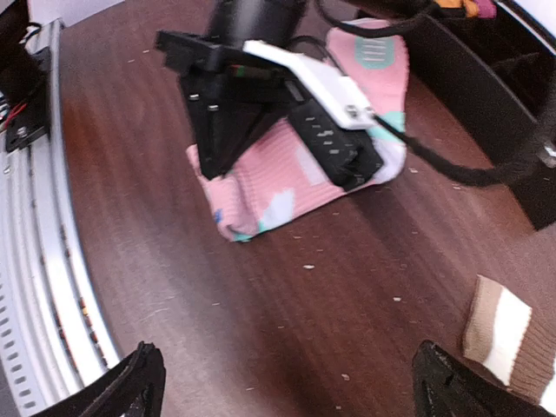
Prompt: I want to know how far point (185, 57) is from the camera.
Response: 13.8 centimetres

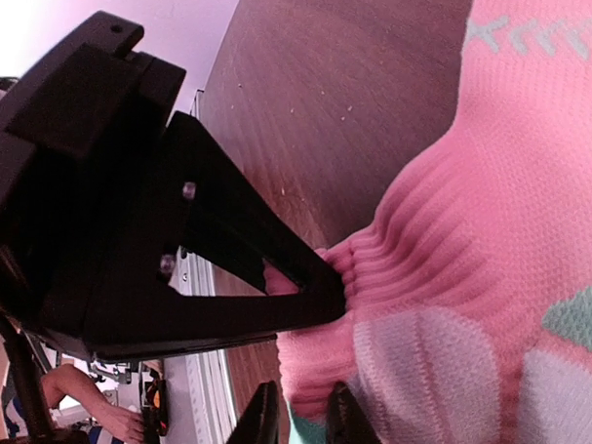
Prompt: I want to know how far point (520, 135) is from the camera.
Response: 6.1 centimetres

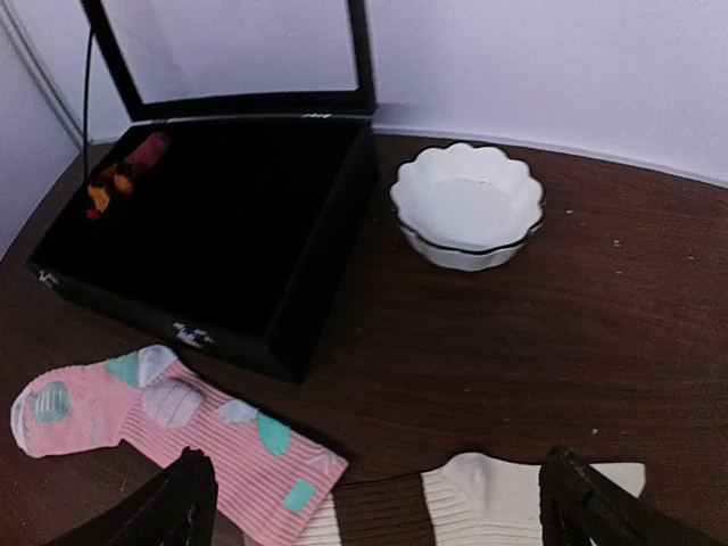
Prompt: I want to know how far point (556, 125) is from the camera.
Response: 40.3 centimetres

